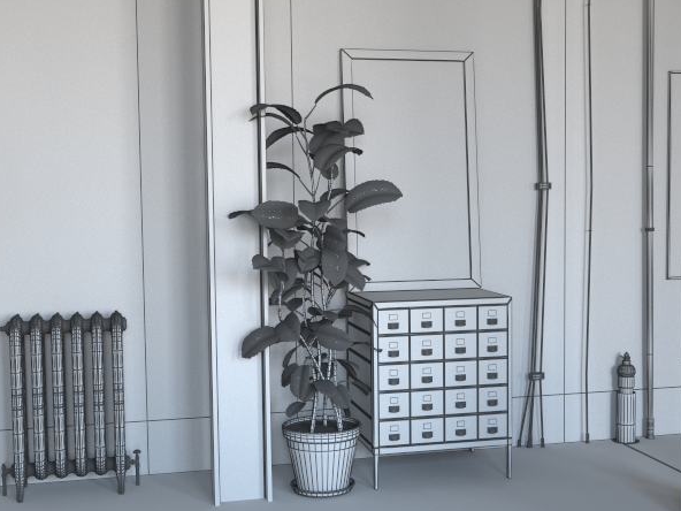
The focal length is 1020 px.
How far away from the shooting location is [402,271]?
6.02m

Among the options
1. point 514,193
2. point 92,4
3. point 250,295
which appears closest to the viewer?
point 250,295

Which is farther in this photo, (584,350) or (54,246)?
(584,350)

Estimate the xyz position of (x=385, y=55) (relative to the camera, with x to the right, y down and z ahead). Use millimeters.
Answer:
(269, -1175, 6013)

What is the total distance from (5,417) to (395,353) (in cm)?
220

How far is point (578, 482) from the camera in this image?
18.3ft

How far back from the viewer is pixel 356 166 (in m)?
5.97

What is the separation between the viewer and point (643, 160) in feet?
21.2

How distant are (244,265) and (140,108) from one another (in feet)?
3.84

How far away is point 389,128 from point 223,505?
2348 millimetres

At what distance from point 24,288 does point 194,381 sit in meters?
1.08

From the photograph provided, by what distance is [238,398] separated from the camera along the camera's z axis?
534 centimetres

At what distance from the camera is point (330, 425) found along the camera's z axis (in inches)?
219

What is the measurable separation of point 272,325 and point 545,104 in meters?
2.17

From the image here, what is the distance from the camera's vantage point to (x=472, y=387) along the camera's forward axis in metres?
5.59

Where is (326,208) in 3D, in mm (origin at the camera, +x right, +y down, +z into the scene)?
(-65, -214, 4702)

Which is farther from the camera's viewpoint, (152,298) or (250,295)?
(152,298)

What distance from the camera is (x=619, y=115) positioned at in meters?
6.41

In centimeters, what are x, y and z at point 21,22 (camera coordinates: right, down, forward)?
(-173, -126, 561)

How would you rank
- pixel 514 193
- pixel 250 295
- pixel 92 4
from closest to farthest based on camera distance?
1. pixel 250 295
2. pixel 92 4
3. pixel 514 193

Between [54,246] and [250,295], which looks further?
[54,246]

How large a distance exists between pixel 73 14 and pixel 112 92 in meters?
0.47

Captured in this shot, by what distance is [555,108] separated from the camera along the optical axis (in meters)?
6.31
